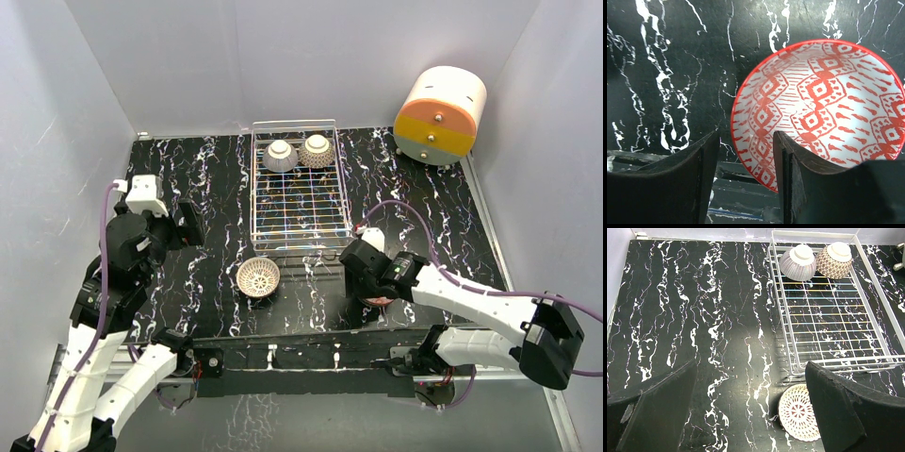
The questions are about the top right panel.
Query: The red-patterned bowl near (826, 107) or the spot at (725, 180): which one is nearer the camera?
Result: red-patterned bowl near (826, 107)
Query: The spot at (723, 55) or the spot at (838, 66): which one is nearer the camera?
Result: spot at (838, 66)
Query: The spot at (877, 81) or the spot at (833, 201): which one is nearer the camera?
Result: spot at (833, 201)
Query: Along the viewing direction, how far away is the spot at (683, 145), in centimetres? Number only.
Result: 23.7
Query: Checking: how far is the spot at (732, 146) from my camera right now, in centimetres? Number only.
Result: 23.0
